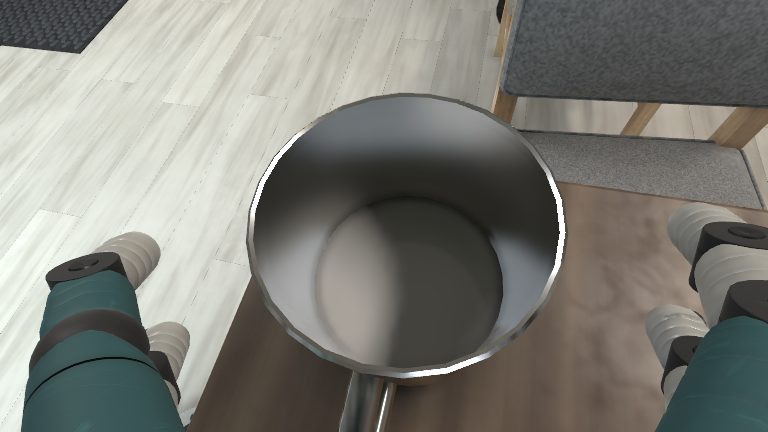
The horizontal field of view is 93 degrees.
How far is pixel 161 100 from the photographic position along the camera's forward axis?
4.942 ft

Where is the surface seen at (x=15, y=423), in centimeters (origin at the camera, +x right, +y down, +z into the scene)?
(-97.2, 54.7, 96.0)

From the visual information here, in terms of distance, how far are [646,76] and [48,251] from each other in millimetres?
1669

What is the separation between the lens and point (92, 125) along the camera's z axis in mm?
1470

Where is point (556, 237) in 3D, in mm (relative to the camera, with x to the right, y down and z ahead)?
(68, 9, 144)

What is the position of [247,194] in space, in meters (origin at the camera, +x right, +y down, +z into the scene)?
(-0.468, -0.074, 1.247)

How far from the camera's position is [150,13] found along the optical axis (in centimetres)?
181.5

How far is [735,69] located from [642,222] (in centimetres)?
41.1

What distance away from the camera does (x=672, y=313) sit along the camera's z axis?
0.12 metres

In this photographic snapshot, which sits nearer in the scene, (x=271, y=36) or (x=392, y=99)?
(x=392, y=99)

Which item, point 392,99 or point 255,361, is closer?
point 392,99

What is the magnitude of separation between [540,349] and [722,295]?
0.20 m

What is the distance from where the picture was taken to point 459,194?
0.772 feet

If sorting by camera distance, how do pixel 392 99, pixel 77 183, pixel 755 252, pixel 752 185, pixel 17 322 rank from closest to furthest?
1. pixel 755 252
2. pixel 392 99
3. pixel 752 185
4. pixel 17 322
5. pixel 77 183

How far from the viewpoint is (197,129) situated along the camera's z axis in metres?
1.41

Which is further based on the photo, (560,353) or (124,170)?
(124,170)

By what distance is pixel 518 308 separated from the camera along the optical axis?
0.16m

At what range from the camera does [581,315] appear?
259 mm

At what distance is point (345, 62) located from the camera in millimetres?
1525

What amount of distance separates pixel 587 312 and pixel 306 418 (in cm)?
20.8

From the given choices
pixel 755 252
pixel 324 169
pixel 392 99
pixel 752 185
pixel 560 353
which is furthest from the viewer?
pixel 752 185

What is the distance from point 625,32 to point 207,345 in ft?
3.76

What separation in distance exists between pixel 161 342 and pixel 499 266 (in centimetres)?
18.2
